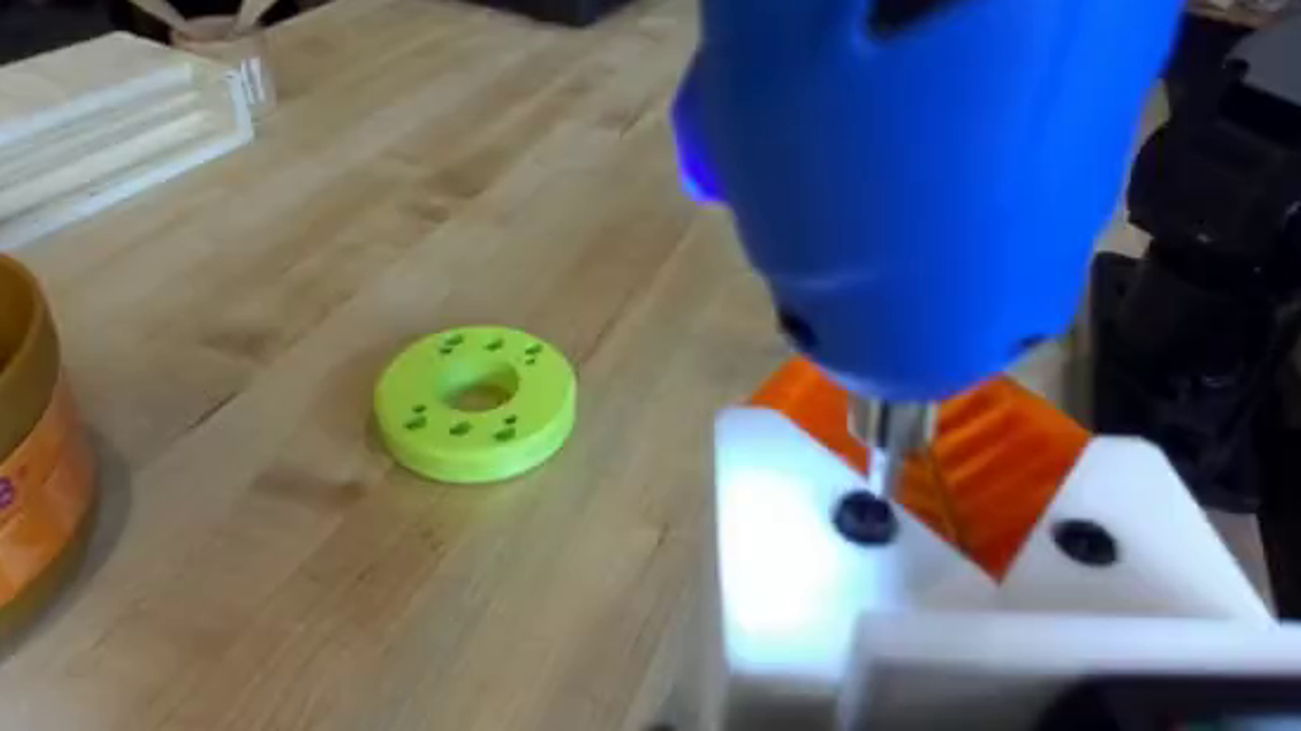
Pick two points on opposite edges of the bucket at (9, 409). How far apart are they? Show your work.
Actual size ≈ 12.9 cm
Edges: (9, 259), (9, 635)
Size in pixels = 635 - 259 = 376 px
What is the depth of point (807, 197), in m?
0.08
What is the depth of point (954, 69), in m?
0.07
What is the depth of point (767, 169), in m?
0.09
